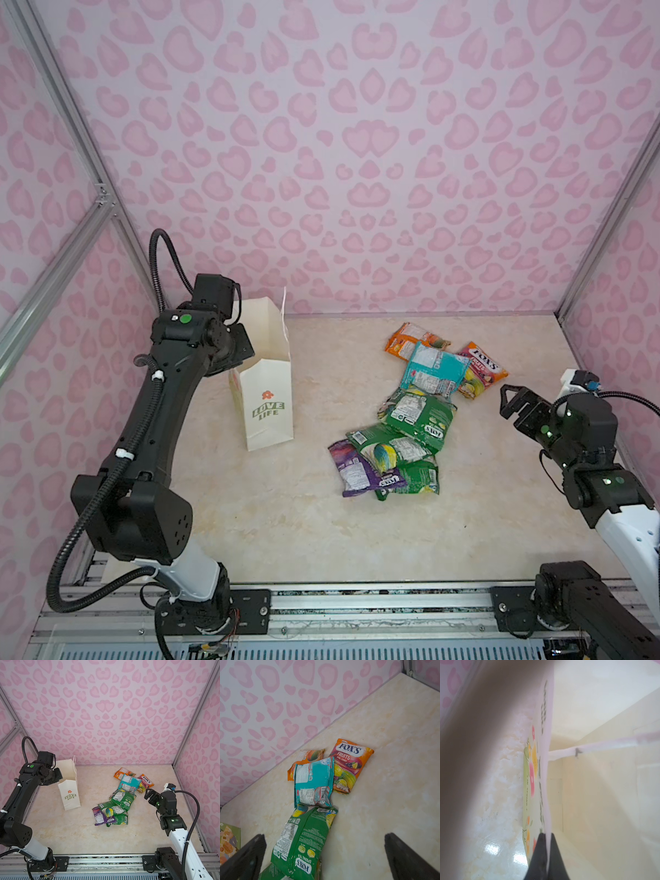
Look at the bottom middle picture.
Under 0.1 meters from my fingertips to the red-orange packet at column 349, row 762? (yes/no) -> no
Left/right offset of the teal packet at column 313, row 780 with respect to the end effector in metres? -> Around 0.030 meters to the left.
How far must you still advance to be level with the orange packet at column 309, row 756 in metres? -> It's 0.357 meters.
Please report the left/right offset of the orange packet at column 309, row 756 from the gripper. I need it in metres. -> Around 0.049 meters to the left.
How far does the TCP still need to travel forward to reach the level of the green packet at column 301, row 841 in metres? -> Still 0.120 meters.
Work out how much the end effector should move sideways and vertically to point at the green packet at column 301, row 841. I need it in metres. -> I'd say 0.049 meters to the left and 0.170 meters down.
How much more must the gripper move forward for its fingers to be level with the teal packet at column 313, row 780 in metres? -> 0.257 meters forward.
